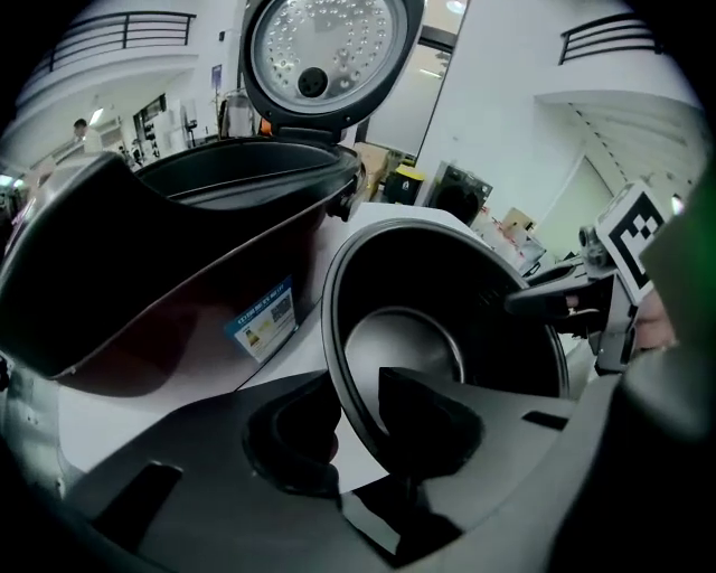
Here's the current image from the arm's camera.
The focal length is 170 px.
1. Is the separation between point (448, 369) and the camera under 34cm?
Yes
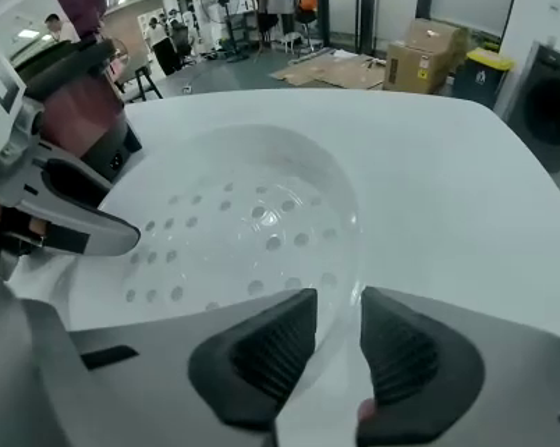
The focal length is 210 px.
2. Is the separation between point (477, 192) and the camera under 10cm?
No
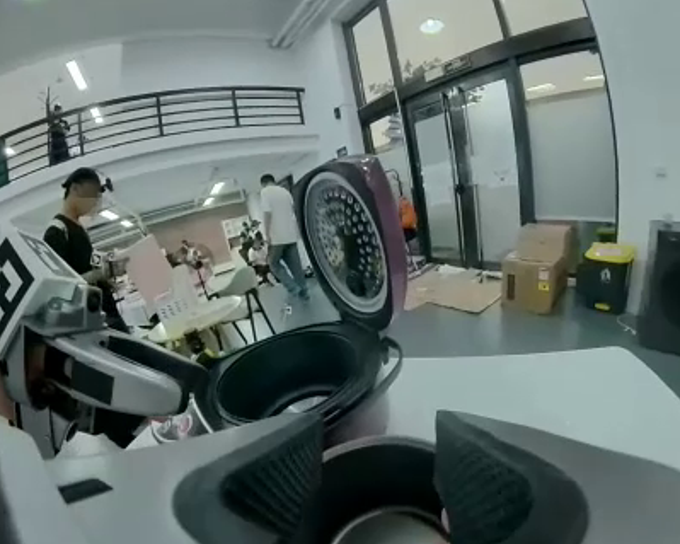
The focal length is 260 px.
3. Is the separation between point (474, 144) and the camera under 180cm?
No
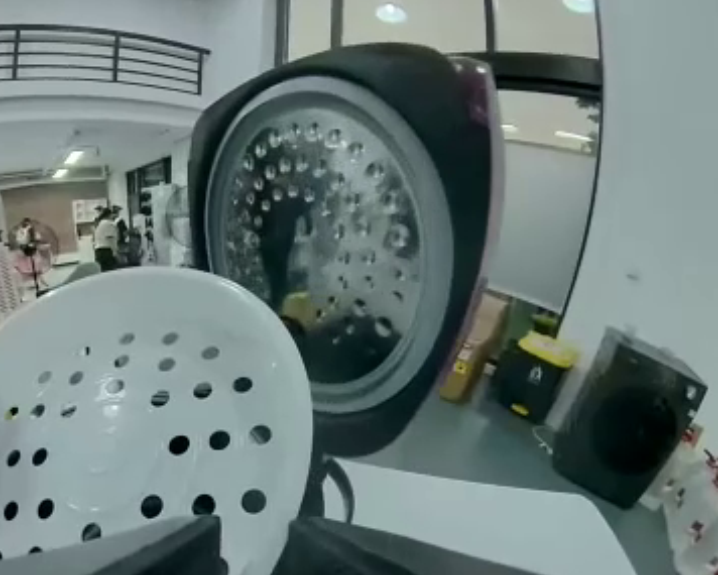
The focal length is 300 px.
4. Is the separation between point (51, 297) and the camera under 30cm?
Yes
